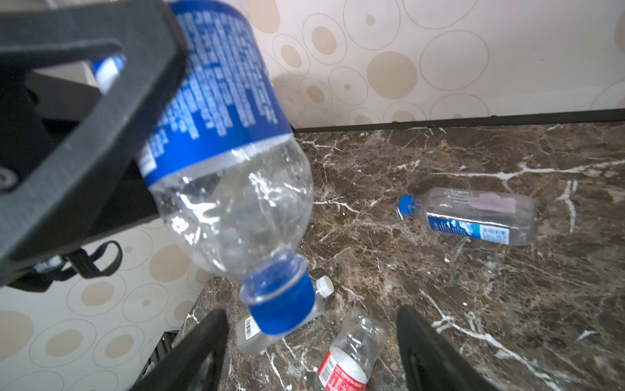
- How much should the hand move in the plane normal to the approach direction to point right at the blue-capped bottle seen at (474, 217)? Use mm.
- 214 mm right, 66 mm down
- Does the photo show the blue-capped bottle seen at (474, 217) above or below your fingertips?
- above
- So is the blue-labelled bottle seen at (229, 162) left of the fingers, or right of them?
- left
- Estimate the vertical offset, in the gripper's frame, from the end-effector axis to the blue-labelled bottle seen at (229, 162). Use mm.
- 64 mm up
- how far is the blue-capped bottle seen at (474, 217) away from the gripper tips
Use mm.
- ~286 mm
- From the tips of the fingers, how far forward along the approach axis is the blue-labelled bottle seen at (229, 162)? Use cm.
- ~0.7 cm
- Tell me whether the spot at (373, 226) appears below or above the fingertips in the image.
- above
